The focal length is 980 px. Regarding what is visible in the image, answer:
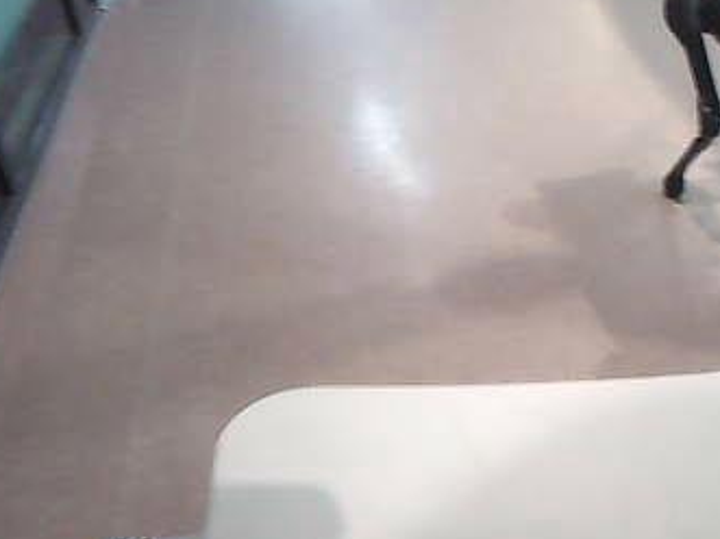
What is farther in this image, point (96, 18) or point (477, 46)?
point (96, 18)

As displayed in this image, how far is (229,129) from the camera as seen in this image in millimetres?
2555

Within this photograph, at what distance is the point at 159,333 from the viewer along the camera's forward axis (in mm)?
1856

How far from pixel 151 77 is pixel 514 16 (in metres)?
1.076

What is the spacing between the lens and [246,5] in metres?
3.284

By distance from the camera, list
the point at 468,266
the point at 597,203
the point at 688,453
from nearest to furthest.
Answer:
the point at 688,453
the point at 468,266
the point at 597,203

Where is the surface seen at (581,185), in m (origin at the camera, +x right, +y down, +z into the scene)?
(0.488, -0.188, 2.155)

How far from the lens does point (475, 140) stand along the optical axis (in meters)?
2.389

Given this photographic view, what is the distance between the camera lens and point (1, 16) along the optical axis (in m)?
2.413

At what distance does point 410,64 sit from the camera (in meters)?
2.796

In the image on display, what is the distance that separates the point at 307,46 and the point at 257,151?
0.646 m

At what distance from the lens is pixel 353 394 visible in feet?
1.881

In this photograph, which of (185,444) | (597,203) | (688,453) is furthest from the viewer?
(597,203)

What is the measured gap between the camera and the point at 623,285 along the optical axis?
71.52 inches

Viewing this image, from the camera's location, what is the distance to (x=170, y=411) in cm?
166.7

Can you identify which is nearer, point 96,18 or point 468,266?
point 468,266

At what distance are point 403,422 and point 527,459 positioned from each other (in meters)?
0.075

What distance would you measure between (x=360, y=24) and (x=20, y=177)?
1.174 m

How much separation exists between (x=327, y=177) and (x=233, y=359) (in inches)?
26.06

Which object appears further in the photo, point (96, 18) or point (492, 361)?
point (96, 18)

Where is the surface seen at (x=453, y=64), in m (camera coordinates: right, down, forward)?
(0.262, -0.573, 2.786)

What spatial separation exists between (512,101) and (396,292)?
880 mm

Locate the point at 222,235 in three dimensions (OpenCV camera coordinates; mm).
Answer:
(-280, -68, 2127)
